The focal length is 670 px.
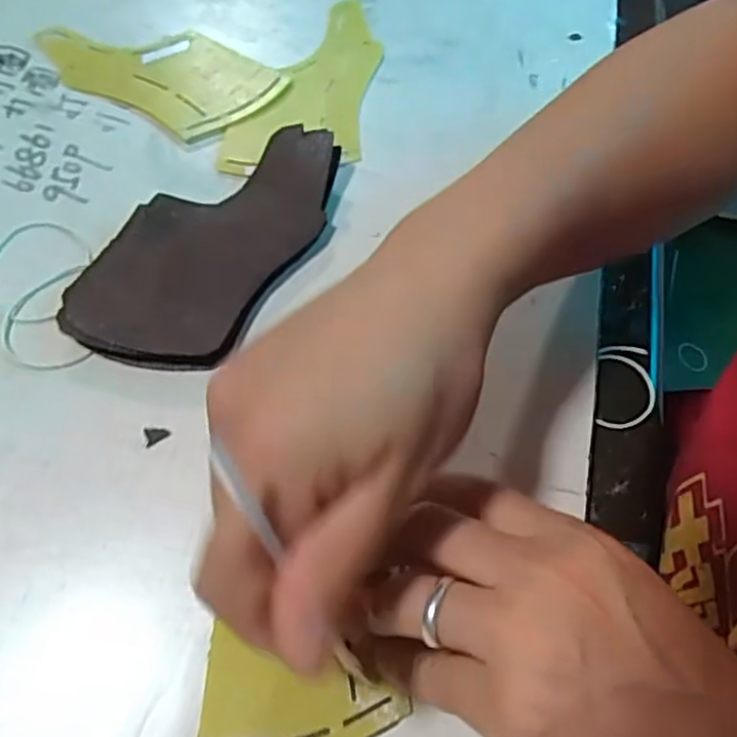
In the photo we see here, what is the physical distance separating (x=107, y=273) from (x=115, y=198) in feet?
0.19

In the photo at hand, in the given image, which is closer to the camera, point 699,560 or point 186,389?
point 699,560

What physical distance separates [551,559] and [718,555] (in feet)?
0.27

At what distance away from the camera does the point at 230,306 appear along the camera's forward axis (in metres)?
0.31

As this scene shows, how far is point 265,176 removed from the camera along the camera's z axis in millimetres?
339

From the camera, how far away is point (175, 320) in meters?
0.30

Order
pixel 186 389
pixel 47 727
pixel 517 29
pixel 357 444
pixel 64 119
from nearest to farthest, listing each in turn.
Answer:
1. pixel 357 444
2. pixel 47 727
3. pixel 186 389
4. pixel 64 119
5. pixel 517 29

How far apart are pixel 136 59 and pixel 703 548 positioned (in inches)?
15.41

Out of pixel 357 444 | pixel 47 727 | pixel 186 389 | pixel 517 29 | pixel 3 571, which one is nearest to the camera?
pixel 357 444

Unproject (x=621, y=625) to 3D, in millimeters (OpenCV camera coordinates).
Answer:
(72, 73, 191)

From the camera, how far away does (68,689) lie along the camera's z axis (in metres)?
0.24

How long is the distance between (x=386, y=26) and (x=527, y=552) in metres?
0.34

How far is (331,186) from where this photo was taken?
0.35 m

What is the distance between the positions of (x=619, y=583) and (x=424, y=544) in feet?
0.20

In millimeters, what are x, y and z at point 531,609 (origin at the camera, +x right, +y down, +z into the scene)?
(47, 69, 192)

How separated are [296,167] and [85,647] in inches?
9.25

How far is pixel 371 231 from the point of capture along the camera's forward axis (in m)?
0.34

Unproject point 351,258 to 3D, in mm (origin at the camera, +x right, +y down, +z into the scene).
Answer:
(-8, -54, 329)

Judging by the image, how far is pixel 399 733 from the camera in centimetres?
23.6

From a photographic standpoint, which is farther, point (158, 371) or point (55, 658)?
point (158, 371)

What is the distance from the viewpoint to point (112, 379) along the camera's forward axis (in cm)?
29.9

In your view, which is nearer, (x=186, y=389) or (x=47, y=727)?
(x=47, y=727)

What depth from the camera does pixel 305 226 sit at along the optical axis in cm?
33.0
